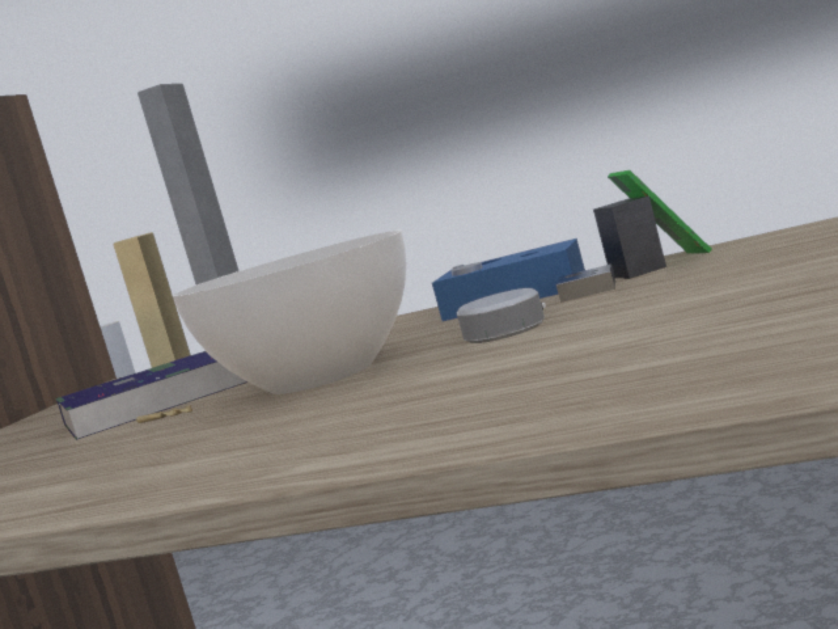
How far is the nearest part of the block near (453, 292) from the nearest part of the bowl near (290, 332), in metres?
0.10

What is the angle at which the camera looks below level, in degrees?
7

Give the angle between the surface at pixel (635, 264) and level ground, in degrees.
90

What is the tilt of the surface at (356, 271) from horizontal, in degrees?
80

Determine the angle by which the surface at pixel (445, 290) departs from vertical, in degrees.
0

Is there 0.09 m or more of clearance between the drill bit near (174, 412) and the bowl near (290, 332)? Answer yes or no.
No

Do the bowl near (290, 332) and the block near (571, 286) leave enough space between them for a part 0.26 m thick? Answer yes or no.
No

